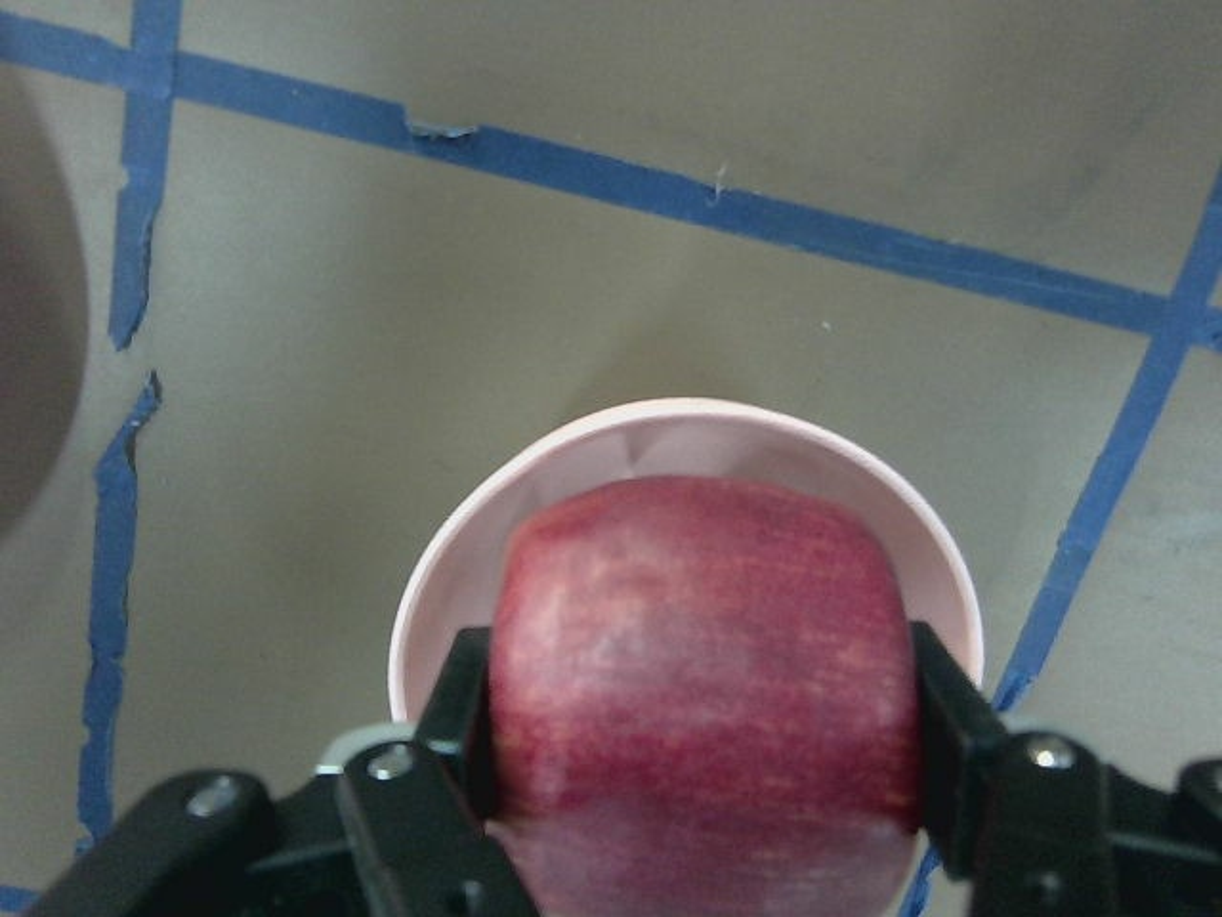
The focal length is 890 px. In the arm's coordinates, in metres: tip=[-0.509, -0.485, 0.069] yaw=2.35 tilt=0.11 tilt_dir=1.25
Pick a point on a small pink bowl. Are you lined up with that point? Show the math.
Small pink bowl: at (764, 442)
Going straight down, the gripper lands at: (690, 672)
Offset right in the picture ≈ 0.022 m
Offset up in the picture ≈ 0.024 m
Picture right, in the arm's axes = (cos(yaw), sin(yaw)) = (cos(2.35), sin(2.35)) = (-0.703, 0.711)
Picture up, in the arm's axes = (-sin(yaw), cos(yaw)) = (-0.711, -0.703)
Move = offset right × picture right + offset up × picture up = 0.022 × (-0.703, 0.711) + 0.024 × (-0.711, -0.703) = (-0.033, -0.001) m
Goal = tip + move = (-0.509, -0.485) + (-0.033, -0.001) = (-0.542, -0.486) m
Distance to move = √((-0.033)² + (-0.001)²) = 0.033 m
Lined up (within 0.02 m)? 0.033 ≥ 0.02, so no
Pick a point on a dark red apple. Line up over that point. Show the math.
Dark red apple: at (699, 661)
Going straight down, the gripper lands at: (690, 672)
Offset right in the picture ≈ -0.002 m
Offset up in the picture ≈ 0.019 m
Picture right, in the arm's axes = (cos(yaw), sin(yaw)) = (cos(2.35), sin(2.35)) = (-0.703, 0.711)
Picture up, in the arm's axes = (-sin(yaw), cos(yaw)) = (-0.711, -0.703)
Move = offset right × picture right + offset up × picture up = -0.002 × (-0.703, 0.711) + 0.019 × (-0.711, -0.703) = (-0.012, -0.015) m
Goal = tip + move = (-0.509, -0.485) + (-0.012, -0.015) = (-0.521, -0.500) m
Distance to move = √((-0.012)² + (-0.015)²) = 0.019 m
Lined up before the move (within 0.02 m)? 0.019 < 0.02, so yes
